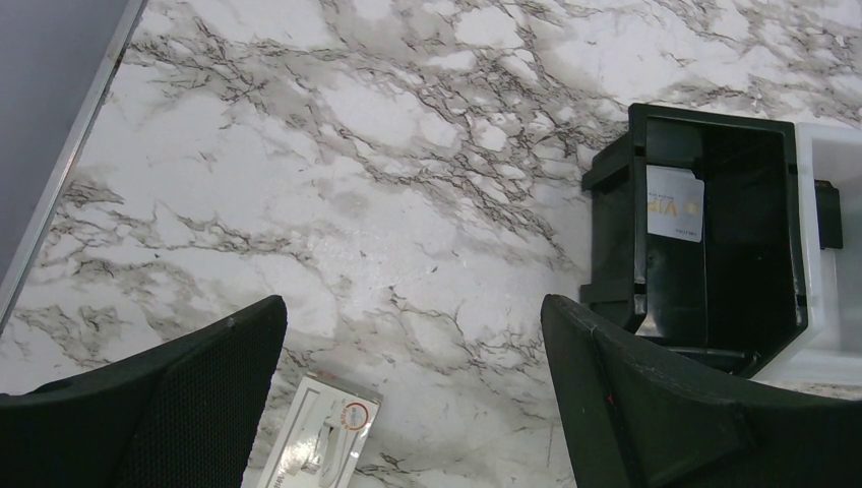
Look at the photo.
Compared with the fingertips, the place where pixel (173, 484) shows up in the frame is lower.
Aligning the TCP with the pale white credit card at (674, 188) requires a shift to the right.
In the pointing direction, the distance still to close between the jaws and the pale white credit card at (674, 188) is 7.5 in.
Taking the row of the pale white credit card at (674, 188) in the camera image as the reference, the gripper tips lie below it.
